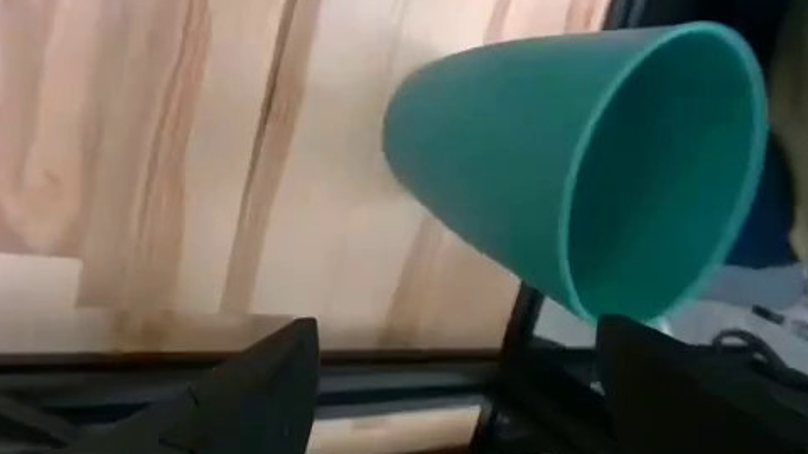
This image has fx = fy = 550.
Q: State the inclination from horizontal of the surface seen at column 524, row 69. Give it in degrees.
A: 85°
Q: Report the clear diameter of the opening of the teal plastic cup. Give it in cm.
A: 8 cm
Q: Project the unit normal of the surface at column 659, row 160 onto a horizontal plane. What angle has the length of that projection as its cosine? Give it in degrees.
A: 21°
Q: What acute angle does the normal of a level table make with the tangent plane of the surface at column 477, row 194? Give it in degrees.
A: 5°
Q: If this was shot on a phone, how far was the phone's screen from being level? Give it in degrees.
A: 37°
